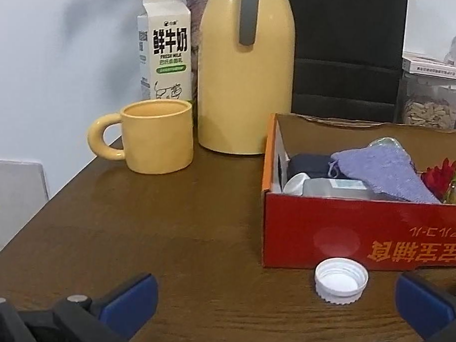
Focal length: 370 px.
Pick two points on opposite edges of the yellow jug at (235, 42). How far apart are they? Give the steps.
Real size: about 13.4 cm
Edge pixels: (198, 41), (295, 45)
Size in the image = sqrt((295 - 198)^2 + (45 - 41)^2) = 97 px
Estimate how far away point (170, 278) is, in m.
0.288
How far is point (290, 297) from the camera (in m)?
0.278
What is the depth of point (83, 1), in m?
0.665
